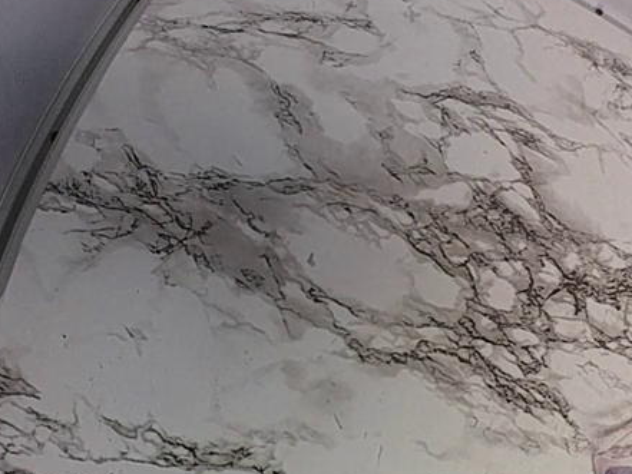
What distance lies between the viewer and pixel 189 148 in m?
0.291

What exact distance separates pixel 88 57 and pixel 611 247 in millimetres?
426

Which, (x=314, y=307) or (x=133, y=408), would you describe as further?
(x=314, y=307)

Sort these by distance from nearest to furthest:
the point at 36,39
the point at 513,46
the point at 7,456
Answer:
the point at 7,456 → the point at 36,39 → the point at 513,46

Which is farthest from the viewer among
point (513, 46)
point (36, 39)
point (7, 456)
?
point (513, 46)

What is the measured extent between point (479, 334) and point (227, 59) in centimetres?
24.6

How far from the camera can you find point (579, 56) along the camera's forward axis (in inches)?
15.05

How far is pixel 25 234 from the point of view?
259mm

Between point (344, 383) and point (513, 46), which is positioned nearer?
point (344, 383)

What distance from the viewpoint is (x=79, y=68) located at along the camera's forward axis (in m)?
0.335

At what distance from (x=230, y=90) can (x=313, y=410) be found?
0.676ft

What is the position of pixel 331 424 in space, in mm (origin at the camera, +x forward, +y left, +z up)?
(250, -7, -102)

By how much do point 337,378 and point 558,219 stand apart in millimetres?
195

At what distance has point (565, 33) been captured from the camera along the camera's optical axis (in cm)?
39.0

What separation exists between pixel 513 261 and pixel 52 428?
0.300 metres

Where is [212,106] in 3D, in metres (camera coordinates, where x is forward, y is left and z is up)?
(0.303, 0.067, 0.085)

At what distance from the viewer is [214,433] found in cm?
23.9

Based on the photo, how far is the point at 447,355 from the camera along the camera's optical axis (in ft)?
0.892

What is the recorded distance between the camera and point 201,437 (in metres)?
0.238

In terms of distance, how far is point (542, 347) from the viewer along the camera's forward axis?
283mm

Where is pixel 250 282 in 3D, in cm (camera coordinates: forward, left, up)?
(26.9, 3.7, -2.5)

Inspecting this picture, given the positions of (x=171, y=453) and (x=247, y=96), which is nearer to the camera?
(x=171, y=453)

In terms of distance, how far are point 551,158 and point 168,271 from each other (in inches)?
11.03
